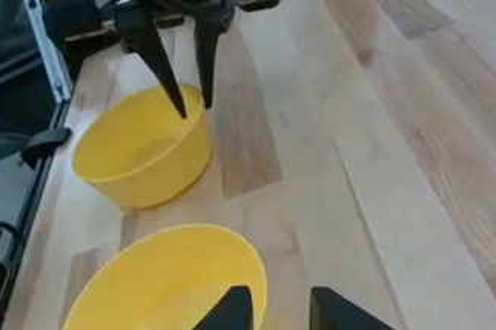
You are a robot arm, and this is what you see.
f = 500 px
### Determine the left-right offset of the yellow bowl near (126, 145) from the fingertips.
Left 10 cm.

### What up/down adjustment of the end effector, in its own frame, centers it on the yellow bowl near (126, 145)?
Down 4 cm.

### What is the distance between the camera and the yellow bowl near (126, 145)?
Roughly 44 cm.

